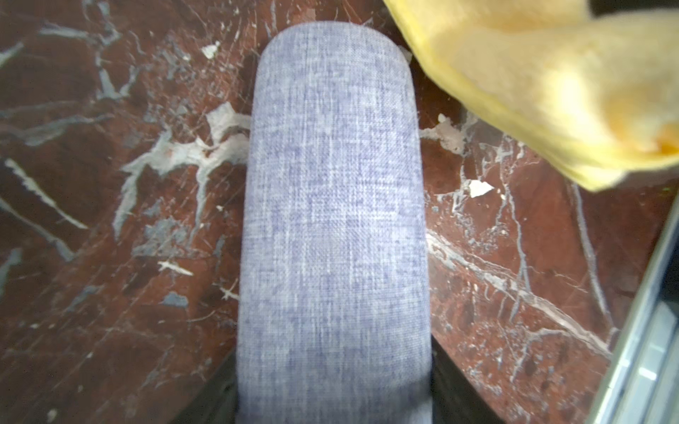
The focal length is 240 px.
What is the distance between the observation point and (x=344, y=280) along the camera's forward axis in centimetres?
6.9

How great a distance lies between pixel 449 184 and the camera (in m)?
0.132

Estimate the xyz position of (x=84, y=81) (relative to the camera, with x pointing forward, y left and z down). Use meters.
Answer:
(0.090, 0.096, -0.046)

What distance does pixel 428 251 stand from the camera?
12.7 centimetres

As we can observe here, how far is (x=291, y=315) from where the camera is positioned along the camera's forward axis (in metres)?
0.067

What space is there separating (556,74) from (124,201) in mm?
154

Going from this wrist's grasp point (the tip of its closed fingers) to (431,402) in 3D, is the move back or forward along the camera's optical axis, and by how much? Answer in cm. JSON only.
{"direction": "back", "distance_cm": 2.1}

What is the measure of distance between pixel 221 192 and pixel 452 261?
120 millimetres

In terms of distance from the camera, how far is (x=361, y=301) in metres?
0.068

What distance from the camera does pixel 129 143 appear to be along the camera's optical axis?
93mm

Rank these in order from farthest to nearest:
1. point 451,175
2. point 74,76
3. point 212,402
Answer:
point 451,175, point 74,76, point 212,402

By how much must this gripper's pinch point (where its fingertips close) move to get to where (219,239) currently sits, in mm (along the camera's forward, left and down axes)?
(4, 50, -39)

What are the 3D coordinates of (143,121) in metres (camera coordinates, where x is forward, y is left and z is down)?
(0.095, 0.078, -0.033)

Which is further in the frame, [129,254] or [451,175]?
[451,175]

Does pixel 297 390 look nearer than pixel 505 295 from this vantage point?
Yes

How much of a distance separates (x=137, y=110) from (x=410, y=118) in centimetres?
10.7

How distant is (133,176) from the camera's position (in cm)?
9.3

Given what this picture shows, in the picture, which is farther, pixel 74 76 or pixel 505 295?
pixel 505 295

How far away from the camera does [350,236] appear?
71mm

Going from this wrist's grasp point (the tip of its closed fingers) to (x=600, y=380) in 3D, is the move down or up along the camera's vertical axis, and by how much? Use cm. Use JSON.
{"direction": "down", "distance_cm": 5.4}

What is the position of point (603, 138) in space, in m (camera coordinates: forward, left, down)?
(0.071, -0.079, -0.020)

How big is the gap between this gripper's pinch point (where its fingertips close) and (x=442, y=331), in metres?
0.064

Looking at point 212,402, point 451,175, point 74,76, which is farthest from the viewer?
point 451,175

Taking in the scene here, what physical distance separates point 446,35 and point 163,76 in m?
0.118

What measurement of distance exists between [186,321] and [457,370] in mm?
100

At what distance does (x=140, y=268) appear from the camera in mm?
92
